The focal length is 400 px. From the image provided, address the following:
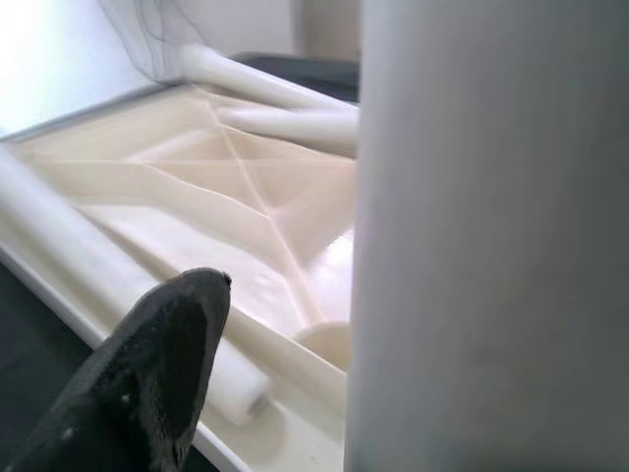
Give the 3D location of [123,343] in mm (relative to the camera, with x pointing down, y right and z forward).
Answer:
(18, -32, 65)

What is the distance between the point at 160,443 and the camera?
66mm

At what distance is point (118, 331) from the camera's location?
0.223ft

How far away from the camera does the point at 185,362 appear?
0.073 m

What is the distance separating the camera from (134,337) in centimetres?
6.6

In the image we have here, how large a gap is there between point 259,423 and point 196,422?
0.087m

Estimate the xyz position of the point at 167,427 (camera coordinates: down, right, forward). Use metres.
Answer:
(0.033, -0.025, 0.067)

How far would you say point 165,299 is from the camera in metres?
0.075

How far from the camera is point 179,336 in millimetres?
72

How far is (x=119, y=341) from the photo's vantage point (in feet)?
0.213

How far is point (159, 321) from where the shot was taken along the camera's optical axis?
7.0cm

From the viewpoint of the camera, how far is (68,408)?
2.22 inches

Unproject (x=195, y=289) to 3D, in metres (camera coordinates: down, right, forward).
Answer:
(0.012, -0.025, 0.082)
